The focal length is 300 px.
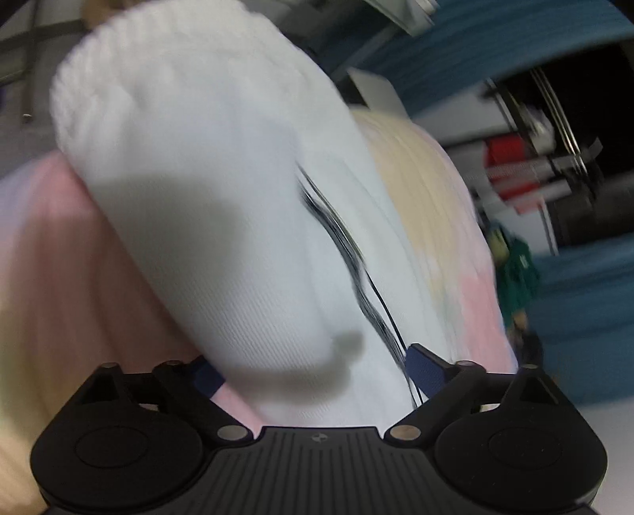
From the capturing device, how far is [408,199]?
0.38m

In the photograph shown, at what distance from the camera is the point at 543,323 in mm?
1600

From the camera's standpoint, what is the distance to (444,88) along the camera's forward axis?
1342 mm

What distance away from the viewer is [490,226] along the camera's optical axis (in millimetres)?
1437

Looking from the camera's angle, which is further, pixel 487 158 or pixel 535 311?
pixel 535 311

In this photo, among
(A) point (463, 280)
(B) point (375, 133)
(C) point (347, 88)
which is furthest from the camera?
(C) point (347, 88)

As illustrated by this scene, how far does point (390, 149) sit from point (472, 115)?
1.50 metres

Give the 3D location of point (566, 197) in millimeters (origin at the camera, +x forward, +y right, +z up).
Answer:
(1359, 1553, 515)

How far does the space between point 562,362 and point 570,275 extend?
0.72 metres

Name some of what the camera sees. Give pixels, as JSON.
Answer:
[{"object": "white garment", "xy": [222, 222]}]

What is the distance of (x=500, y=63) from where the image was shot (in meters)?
1.09

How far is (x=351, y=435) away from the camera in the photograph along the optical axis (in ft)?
0.20

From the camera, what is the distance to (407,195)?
1.248ft

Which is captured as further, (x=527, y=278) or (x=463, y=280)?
(x=527, y=278)

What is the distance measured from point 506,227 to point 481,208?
2.035 feet

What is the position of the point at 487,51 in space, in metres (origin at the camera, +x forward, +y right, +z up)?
(1.089, 0.919, 1.263)

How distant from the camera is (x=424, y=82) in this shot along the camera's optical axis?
4.532 ft

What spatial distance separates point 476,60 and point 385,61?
1.811ft
